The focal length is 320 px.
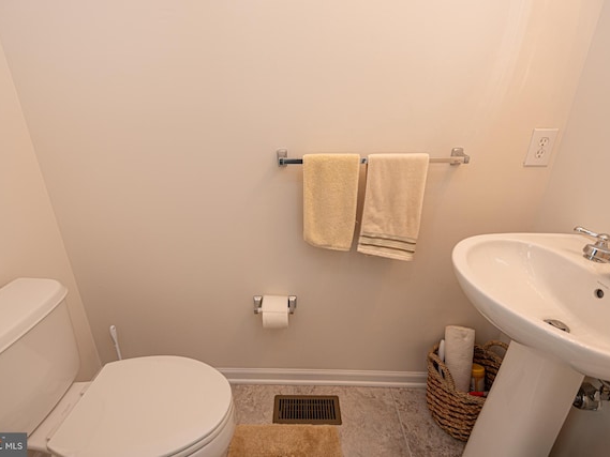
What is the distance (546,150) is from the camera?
115cm

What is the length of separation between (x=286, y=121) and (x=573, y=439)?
1469mm

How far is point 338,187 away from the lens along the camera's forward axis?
1.13 metres

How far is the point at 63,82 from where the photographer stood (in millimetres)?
1069

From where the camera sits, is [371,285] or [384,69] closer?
[384,69]

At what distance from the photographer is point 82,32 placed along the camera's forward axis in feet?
3.33

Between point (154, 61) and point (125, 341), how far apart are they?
1229 millimetres

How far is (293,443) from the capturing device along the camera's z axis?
1269 millimetres

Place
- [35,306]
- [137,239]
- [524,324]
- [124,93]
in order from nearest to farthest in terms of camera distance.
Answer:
[524,324]
[35,306]
[124,93]
[137,239]

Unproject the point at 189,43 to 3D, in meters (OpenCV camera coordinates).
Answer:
(-0.38, -0.60, 1.03)

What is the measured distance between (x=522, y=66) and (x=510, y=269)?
2.15 feet

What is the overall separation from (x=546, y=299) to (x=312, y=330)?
877 mm

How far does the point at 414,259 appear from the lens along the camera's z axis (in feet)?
4.33

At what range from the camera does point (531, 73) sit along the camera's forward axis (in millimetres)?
1064

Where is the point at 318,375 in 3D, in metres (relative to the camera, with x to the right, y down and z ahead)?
(0.07, 0.71, 1.55)

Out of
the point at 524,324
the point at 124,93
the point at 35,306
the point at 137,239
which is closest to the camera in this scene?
the point at 524,324

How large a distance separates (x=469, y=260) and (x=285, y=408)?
1.03m

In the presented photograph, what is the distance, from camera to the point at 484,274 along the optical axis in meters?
0.98

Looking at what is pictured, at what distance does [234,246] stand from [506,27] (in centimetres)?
119

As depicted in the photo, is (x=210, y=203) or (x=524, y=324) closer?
(x=524, y=324)

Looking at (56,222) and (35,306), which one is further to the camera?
(56,222)

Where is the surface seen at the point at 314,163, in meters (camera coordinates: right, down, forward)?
(0.03, -0.23, 1.11)

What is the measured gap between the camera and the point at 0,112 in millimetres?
1030
